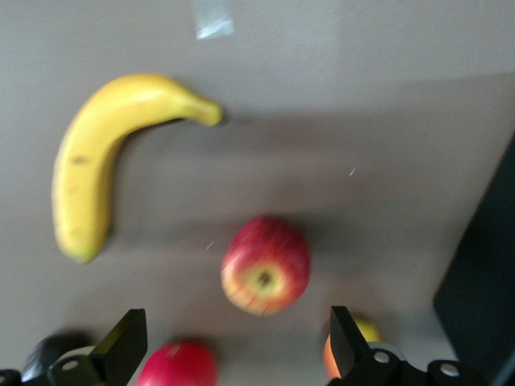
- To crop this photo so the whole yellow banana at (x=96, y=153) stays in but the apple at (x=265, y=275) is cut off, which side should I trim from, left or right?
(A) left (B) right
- B
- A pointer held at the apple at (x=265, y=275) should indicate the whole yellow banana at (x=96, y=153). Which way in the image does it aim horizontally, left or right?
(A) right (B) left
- B
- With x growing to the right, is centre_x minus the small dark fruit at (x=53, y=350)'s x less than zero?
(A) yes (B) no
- B
